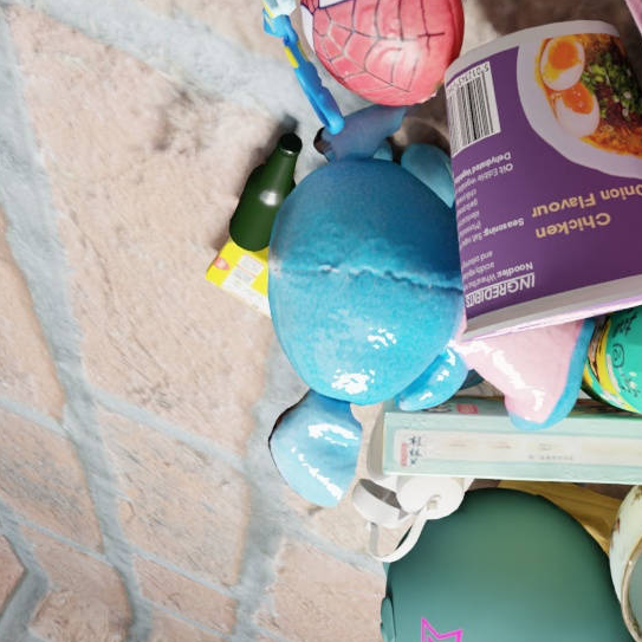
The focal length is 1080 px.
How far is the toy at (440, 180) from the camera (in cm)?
66.6
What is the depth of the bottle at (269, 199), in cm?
70.4
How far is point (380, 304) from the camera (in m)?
0.53
